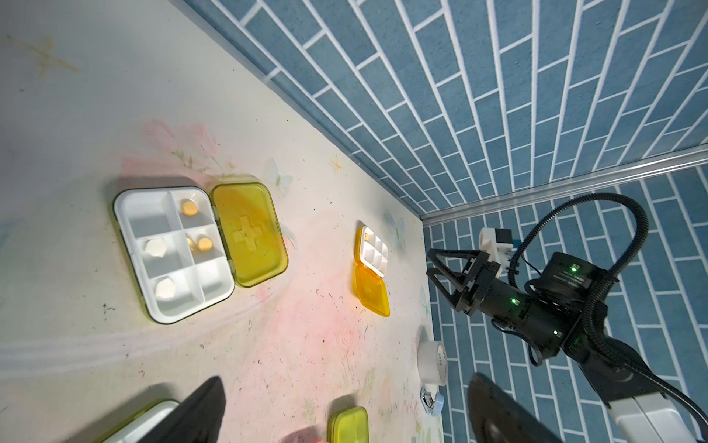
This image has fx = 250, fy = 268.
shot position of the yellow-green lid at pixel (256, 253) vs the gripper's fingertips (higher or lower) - Higher
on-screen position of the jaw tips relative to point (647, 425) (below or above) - Above
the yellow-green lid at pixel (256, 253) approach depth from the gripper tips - 0.173 metres
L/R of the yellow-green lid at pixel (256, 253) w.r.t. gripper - Left
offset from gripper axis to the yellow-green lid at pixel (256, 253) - 0.097 metres left; 0.049 metres down
